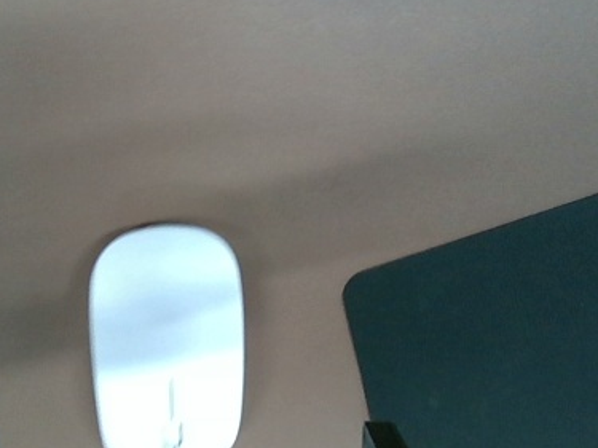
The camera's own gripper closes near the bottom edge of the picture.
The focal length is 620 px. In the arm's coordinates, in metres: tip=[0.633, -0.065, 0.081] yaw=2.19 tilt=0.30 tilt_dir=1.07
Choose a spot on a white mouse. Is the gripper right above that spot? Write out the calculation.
White mouse: pixel (165, 282)
Going straight down, the gripper lands at: (166, 289)
Error right in the image: about 0.000 m
Error up in the image: about 0.002 m
Image right, in the arm's axes = (cos(yaw), sin(yaw)) = (cos(2.19), sin(2.19)) = (-0.580, 0.814)
Image up, in the arm's axes = (-sin(yaw), cos(yaw)) = (-0.814, -0.580)
Move = error right * image right + error up * image up = 0.000 * (-0.580, 0.814) + 0.002 * (-0.814, -0.580) = (-0.002, -0.001) m
Goal = tip + move = (0.633, -0.065) + (-0.002, -0.001) = (0.631, -0.066) m
Distance to move = sqrt((-0.002)^2 + (-0.001)^2) = 0.002 m
Lined up (within 0.02 m)? 0.002 < 0.02, so yes
